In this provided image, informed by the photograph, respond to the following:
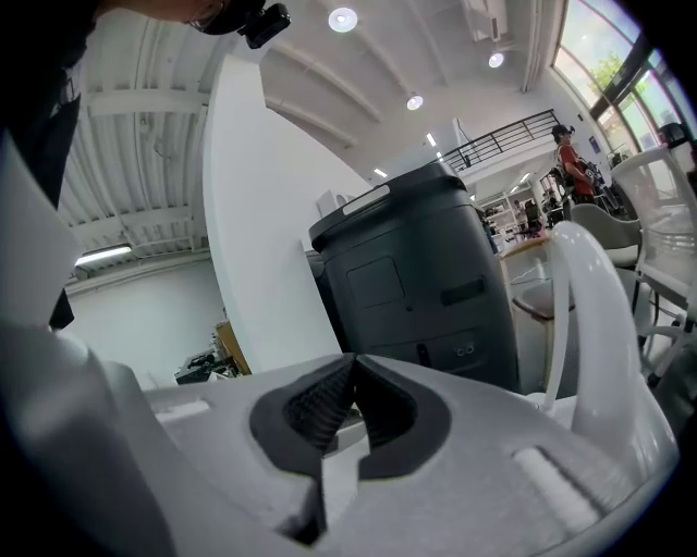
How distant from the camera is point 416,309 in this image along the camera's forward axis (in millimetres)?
423

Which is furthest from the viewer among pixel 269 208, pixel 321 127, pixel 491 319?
pixel 321 127

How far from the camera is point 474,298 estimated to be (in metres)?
0.36

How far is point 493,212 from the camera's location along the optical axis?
3.98 m

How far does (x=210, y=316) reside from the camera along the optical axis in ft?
9.31

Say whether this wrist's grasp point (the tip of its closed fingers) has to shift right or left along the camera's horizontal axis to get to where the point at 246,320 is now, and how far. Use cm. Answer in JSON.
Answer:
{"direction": "left", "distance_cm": 23.7}

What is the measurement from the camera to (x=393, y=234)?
42.6cm

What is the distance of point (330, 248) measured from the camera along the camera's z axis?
0.53 meters

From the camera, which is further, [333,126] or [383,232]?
[333,126]

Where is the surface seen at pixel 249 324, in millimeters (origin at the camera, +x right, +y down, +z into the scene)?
(-237, 116, 341)

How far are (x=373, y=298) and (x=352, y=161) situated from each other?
6555 mm

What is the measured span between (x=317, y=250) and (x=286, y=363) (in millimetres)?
369

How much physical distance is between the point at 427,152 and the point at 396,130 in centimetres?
134.5

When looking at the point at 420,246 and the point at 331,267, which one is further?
the point at 331,267

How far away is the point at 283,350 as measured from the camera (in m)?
0.38

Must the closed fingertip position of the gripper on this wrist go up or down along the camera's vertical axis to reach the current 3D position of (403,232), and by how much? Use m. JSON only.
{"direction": "up", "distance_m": 0.167}

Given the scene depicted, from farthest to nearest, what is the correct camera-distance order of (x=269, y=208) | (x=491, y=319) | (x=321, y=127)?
(x=321, y=127) > (x=269, y=208) > (x=491, y=319)

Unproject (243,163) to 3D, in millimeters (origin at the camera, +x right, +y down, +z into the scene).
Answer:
(-341, -354, 407)

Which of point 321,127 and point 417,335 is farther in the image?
point 321,127

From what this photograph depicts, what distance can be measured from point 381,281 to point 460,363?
33.2 centimetres

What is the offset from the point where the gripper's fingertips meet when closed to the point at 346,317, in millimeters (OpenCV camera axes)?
(-7, 87, 432)

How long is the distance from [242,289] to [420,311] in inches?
18.00

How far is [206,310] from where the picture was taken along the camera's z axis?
2803 millimetres

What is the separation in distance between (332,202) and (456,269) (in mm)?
1744

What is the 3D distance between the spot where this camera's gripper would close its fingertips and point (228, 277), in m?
0.36

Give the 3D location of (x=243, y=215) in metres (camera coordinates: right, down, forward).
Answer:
(-0.293, -0.162, 0.386)

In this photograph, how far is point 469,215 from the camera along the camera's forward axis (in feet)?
1.20
